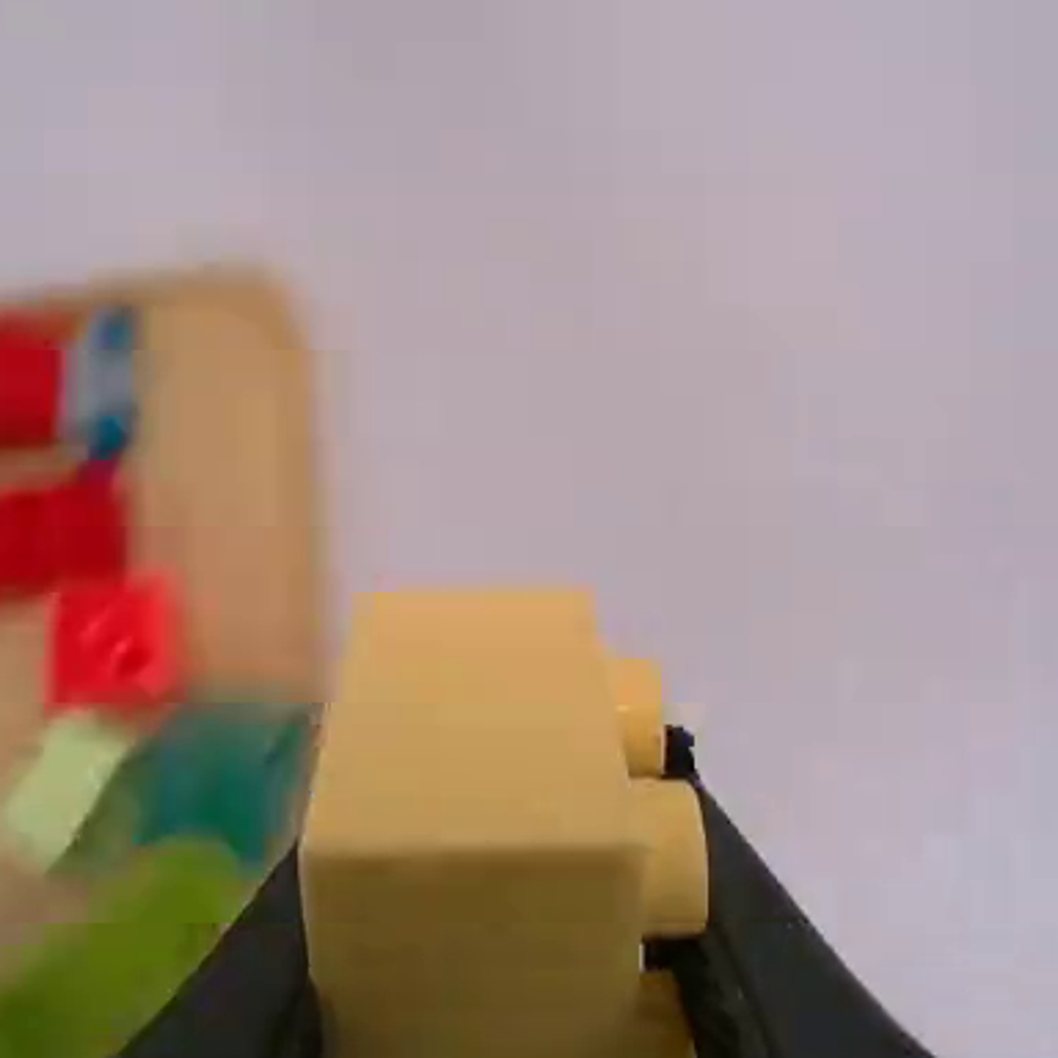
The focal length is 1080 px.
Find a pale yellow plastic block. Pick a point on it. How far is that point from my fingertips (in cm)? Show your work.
Where the fingertips would meet: pixel (514, 839), depth ≈ 9.5 cm
Pale yellow plastic block: pixel (469, 844), depth ≈ 5.9 cm
Forward = object depth − fingertip depth = 5.9 − 9.5 = -3.6 cm
Right of the fingertips ≈ -0.3 cm
Down from the fingertips ≈ -1.3 cm
Distance = √(forward² + right² + down²) = √((-3.6)² + (-0.3)² + (-1.3)²) = 3.8 cm
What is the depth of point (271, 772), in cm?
28.1
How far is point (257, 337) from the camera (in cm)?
34.7
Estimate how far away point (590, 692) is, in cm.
7.5
